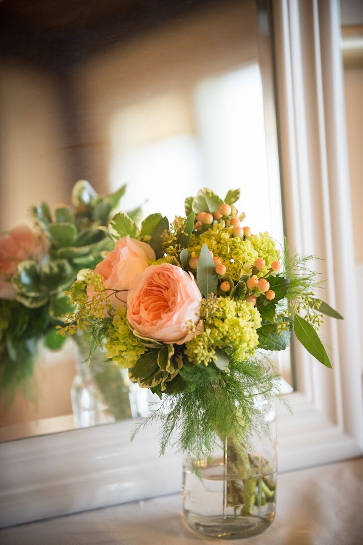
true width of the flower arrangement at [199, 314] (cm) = 20.9
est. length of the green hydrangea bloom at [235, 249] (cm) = 7.8
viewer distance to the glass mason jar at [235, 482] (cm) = 64.0
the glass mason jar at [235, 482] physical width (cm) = 9.3
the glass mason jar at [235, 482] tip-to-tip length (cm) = 13.6
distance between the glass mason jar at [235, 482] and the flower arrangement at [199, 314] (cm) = 17.8
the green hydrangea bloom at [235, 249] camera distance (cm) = 59.5
